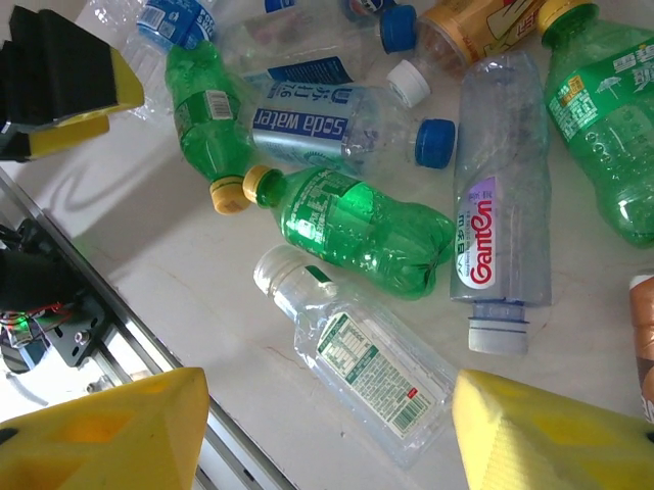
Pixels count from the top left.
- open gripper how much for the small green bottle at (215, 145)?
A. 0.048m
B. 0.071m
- A
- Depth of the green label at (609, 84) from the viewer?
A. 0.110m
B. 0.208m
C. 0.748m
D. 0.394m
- B
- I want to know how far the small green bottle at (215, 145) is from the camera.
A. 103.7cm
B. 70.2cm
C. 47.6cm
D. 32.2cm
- D
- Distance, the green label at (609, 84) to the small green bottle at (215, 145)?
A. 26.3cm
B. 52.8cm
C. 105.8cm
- A
